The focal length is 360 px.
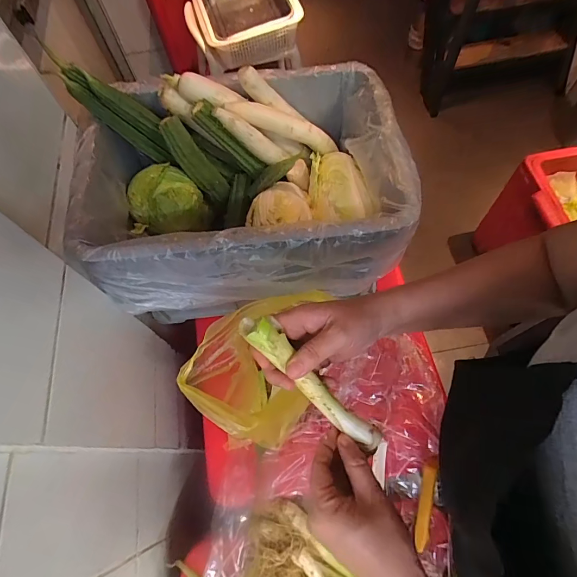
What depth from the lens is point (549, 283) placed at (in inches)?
13.78

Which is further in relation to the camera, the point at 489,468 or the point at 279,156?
the point at 279,156

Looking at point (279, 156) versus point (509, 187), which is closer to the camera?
point (279, 156)

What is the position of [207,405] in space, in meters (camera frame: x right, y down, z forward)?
(-0.108, 0.157, 0.477)

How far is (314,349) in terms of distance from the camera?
31.2 centimetres

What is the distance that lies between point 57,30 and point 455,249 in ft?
6.041

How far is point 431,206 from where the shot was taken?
184.7 cm

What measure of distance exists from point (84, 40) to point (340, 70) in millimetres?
1454

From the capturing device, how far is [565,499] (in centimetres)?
19.9

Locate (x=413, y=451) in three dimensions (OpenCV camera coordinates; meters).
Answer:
(0.227, 0.297, 0.648)

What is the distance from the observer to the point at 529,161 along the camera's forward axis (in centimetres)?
107.8

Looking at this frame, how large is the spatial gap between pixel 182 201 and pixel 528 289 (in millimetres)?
570

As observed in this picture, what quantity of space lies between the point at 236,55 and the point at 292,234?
1187mm

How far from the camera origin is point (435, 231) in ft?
6.364

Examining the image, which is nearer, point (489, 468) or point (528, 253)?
point (489, 468)

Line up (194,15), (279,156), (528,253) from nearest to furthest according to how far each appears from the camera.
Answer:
(528,253) < (279,156) < (194,15)

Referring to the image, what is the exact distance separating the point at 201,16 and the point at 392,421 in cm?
164.8

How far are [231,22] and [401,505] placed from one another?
1.773 m

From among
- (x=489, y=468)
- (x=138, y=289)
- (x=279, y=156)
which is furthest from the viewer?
(x=279, y=156)

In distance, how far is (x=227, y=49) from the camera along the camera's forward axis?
1.312 m

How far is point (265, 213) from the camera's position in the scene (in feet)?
2.096

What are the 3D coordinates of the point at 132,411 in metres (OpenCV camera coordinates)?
(-0.292, 0.231, 0.667)

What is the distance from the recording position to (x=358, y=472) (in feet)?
0.993
